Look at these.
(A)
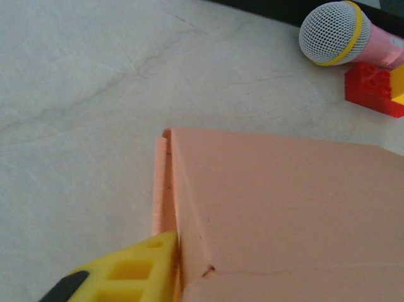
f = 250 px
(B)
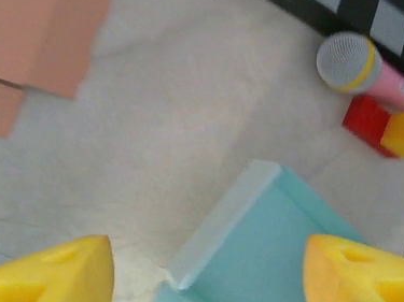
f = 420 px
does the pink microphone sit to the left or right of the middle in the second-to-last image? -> right
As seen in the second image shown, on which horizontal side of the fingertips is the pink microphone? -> right
